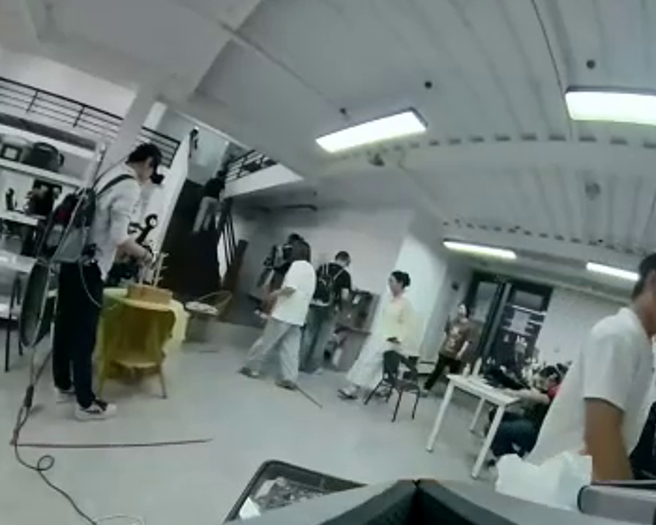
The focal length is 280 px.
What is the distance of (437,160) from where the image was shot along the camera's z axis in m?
2.814

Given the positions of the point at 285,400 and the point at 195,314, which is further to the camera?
the point at 195,314

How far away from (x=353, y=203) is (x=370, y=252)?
1187 mm

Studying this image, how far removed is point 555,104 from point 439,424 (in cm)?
277.7

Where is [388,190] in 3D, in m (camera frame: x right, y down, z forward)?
(0.879, -1.117, 4.352)

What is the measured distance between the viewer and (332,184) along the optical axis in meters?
4.936

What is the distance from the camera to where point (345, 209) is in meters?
5.557

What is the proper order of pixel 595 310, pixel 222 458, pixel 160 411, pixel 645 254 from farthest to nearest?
1. pixel 595 310
2. pixel 645 254
3. pixel 160 411
4. pixel 222 458

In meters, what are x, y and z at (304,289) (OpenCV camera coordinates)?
(-0.244, 0.273, 3.001)

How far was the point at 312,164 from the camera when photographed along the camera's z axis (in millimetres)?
4452

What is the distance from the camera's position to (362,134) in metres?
2.438

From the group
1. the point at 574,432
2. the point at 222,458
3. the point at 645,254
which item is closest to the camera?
the point at 574,432

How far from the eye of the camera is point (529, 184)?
2618 millimetres

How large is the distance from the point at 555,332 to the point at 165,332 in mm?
5297

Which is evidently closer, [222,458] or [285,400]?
[222,458]

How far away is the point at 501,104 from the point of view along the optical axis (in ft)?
6.210

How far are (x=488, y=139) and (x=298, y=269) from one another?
2.222 meters

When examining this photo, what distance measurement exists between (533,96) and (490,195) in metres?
1.752

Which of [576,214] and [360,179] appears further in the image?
[360,179]

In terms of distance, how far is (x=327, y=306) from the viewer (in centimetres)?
353.4

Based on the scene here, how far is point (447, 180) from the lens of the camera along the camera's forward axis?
11.205 ft

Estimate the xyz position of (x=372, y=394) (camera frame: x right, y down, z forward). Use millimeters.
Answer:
(467, 1539, 3064)

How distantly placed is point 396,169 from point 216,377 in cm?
295.5
